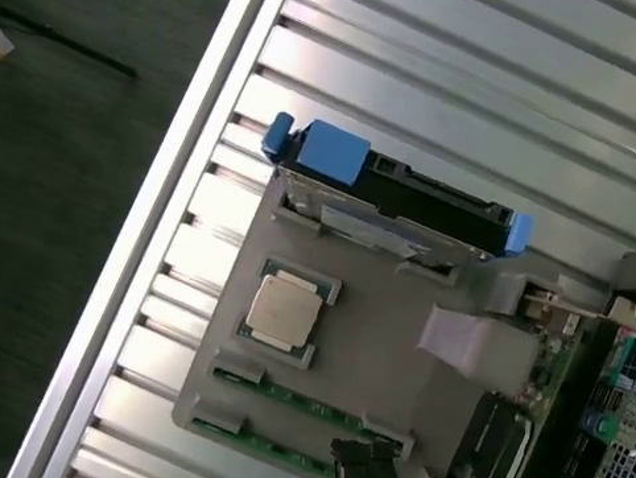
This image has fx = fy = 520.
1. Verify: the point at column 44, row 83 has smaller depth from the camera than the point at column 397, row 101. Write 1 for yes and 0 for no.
0
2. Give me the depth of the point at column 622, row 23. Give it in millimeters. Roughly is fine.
385
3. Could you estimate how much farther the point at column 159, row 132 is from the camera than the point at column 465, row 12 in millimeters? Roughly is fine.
857
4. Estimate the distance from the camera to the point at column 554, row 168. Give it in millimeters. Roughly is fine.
377
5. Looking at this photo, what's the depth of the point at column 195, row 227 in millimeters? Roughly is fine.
384
